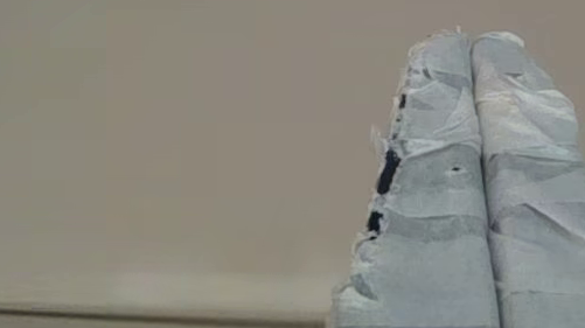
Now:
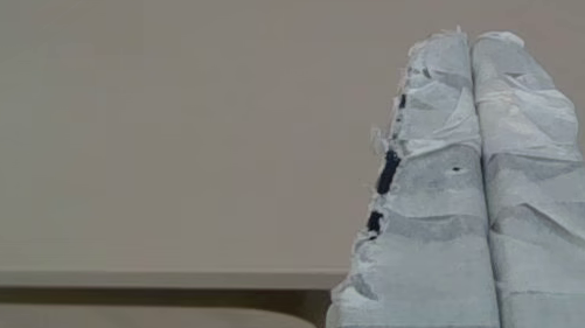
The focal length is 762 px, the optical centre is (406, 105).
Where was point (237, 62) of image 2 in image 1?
[317, 63]
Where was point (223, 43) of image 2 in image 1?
[302, 42]
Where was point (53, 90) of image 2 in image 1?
[136, 94]
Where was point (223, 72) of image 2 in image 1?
[304, 74]
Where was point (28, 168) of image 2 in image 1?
[119, 177]
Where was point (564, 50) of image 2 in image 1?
out of view
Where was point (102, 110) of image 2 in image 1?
[185, 115]
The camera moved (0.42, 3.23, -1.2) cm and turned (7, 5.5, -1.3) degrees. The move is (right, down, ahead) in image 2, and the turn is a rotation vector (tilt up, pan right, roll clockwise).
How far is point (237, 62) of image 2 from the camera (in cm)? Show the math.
Match in image 1: (317, 63)
Lens distortion: small
Corrected for the turn = (317, 63) rotated by (-7, -5.5, 1.3) degrees = (242, 153)
Shift in y = 153 - 62 = 91 px
Pixels from centre = 153 - 105 = 48 px
Depth = (focal length * move down - pixels from centre * move ahead) / shift = (762 * 3.23 - 48 * (-1.2)) / 91 = (2461.26 - (-57.6)) / 91 = 2518.86 / 91 = 27.7 cm
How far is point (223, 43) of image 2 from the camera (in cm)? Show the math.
Match in image 1: (302, 42)
Lens distortion: small
Corrected for the turn = (302, 42) rotated by (-7, -5.5, 1.3) degrees = (227, 132)
Shift in y = 132 - 43 = 89 px
Pixels from centre = 132 - 105 = 27 px
Depth = (focal length * move down - pixels from centre * move ahead) / shift = (762 * 3.23 - 27 * (-1.2)) / 89 = (2461.26 - (-32.4)) / 89 = 2493.66 / 89 = 28.0 cm
